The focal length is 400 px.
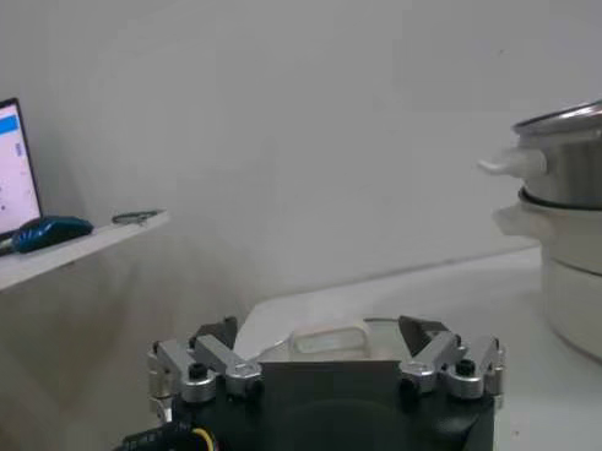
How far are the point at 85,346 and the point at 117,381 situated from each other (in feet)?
0.346

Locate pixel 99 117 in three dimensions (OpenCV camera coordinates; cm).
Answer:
(-38.5, -20.8, 76.6)

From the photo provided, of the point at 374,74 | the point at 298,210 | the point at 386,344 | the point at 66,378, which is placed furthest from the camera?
the point at 66,378

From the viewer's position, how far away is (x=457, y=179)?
27.02 inches

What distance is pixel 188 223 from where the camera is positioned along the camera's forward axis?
2.564 feet

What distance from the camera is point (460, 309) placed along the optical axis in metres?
0.533

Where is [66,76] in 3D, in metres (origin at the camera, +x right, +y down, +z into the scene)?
(-0.447, -0.284, 0.761)

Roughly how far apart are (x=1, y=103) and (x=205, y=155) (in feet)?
1.227

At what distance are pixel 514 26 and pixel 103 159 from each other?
29.84 inches

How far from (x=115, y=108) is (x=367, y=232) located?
0.525m

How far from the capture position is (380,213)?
0.719m

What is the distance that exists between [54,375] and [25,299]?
18.7cm

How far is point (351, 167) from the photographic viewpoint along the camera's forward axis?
2.329 ft

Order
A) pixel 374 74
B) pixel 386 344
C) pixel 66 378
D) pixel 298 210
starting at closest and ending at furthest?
pixel 386 344
pixel 374 74
pixel 298 210
pixel 66 378

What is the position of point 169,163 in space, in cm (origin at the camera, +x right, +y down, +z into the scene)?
(-24.9, -11.7, 76.2)

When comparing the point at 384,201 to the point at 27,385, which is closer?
the point at 384,201

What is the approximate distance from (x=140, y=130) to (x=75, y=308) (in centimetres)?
41.7

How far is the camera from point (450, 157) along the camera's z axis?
0.681 meters

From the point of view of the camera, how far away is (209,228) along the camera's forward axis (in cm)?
77.6

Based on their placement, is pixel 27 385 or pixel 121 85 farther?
pixel 27 385

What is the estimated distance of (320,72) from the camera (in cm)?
68.6

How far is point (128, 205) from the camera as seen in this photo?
795 millimetres

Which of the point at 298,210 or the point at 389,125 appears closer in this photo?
the point at 389,125
